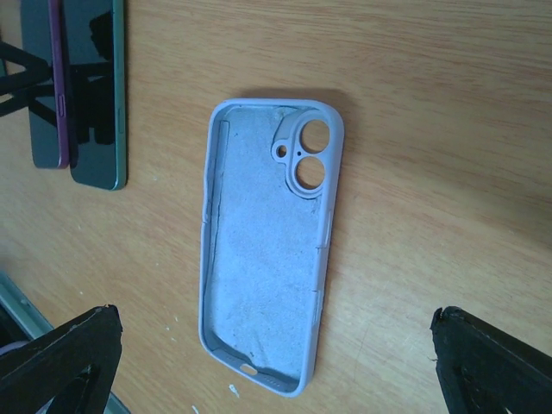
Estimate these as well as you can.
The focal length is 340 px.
### What's the remaining forward stroke to the phone seen at (95, 21)?
19.7 cm.

### Relative to the gripper, how far over to the left or right is the phone seen at (95, 21)?
12.8 cm left.

### For the phone seen at (95, 21), give the up-or-down offset from the gripper's boresight in the wrist image.
8.5 cm up.

